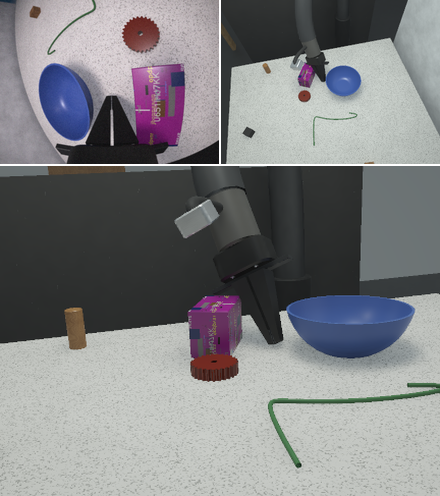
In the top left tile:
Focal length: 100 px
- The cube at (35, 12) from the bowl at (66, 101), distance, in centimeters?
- My estimate is 32.3 centimeters.
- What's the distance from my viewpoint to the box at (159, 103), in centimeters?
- Around 8.7 centimeters.
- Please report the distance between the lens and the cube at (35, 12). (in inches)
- Around 9.1 inches.
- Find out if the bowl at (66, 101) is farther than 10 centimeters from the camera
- Yes.
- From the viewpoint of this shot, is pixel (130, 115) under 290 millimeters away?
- Yes.
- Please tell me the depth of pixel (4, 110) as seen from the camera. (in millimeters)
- It's 266 millimeters away.
